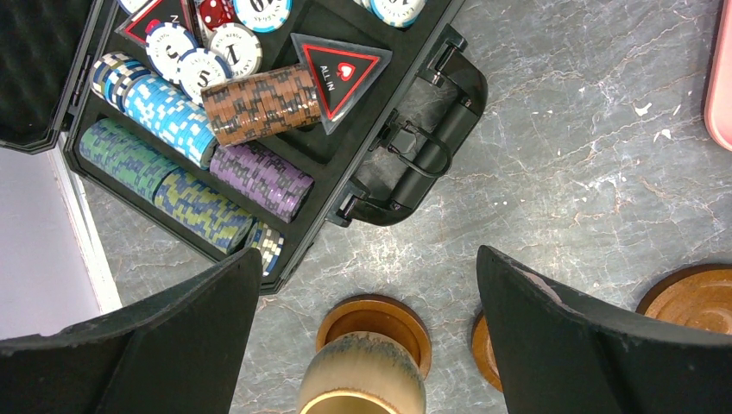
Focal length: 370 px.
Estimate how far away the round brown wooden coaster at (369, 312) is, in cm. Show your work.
Actual size ~ 9.9 cm
Edges: (325, 318), (430, 343)
Size in the image = sqrt((430 - 325)**2 + (343 - 318)**2) = 108 px
Depth = focal length * actual size / size in the image = 370 * 9.9 / 108 = 33.9 cm
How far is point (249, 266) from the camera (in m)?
0.135
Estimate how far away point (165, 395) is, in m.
0.081
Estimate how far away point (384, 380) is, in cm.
26.9
